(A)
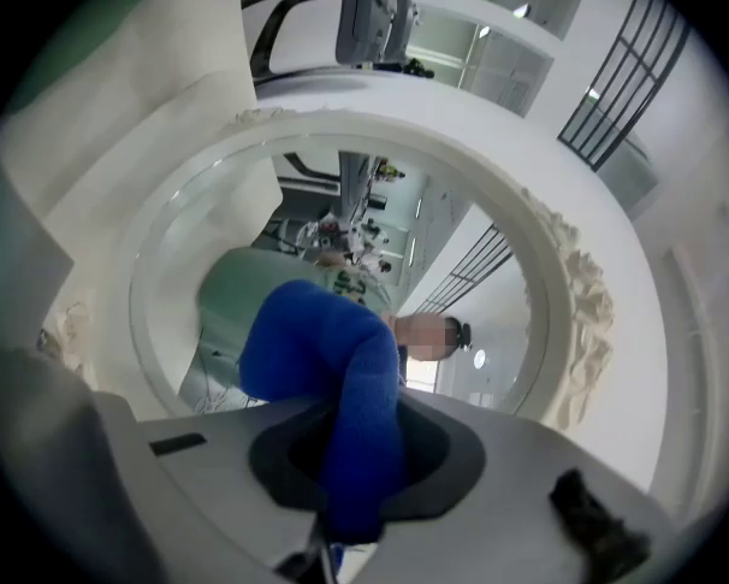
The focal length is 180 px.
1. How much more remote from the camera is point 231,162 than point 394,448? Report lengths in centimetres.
19.2 centimetres
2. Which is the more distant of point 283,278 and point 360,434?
point 283,278
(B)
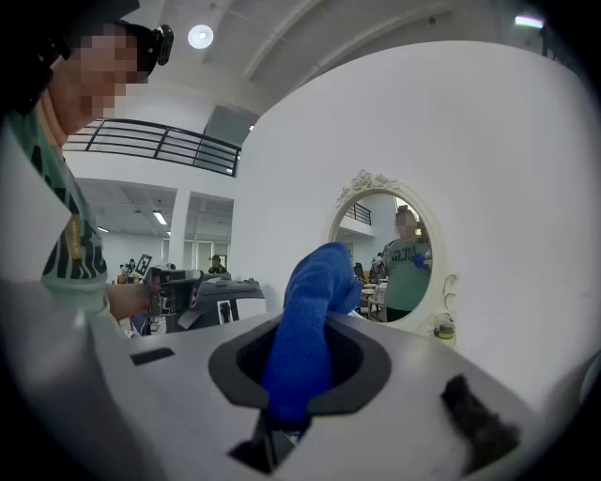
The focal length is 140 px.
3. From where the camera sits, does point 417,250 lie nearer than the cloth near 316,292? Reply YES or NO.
NO
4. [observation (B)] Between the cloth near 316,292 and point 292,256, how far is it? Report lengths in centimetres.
87.5 centimetres
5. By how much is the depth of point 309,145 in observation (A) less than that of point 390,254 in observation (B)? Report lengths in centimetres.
23.0 centimetres
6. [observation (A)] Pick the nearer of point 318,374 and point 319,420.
point 319,420
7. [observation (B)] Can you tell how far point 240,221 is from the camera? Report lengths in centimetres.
191.2 centimetres
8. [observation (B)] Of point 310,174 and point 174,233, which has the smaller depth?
point 310,174
